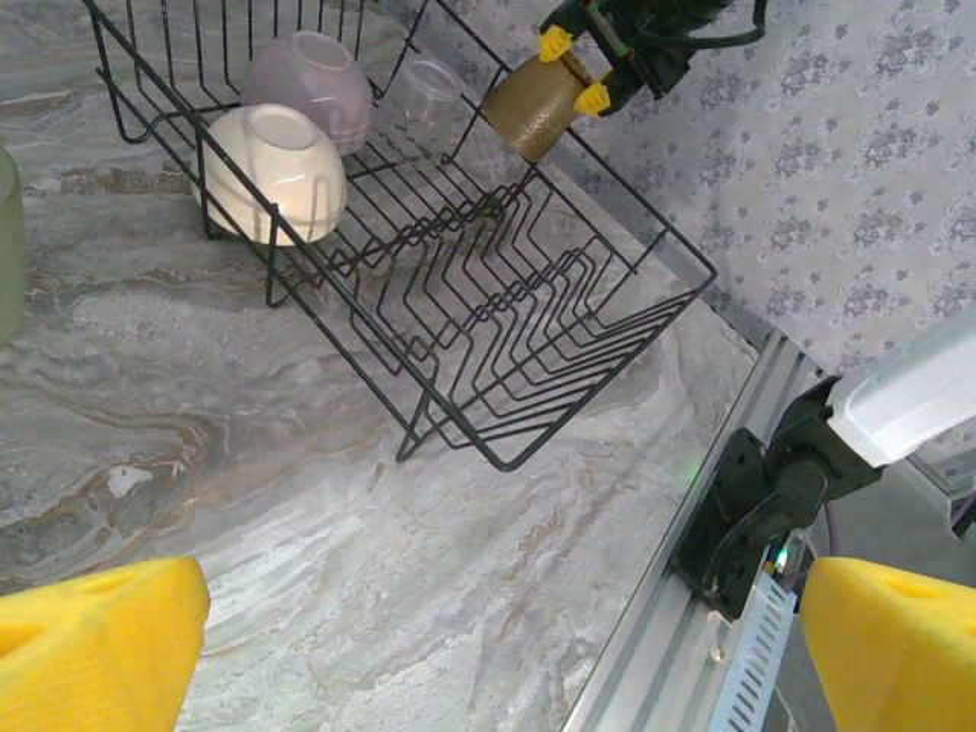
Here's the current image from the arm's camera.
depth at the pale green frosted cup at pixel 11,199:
28.8cm
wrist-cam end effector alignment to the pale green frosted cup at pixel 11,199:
left: 24.0cm, then up: 2.1cm
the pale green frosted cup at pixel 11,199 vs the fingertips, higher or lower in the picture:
higher
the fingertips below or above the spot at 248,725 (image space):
above
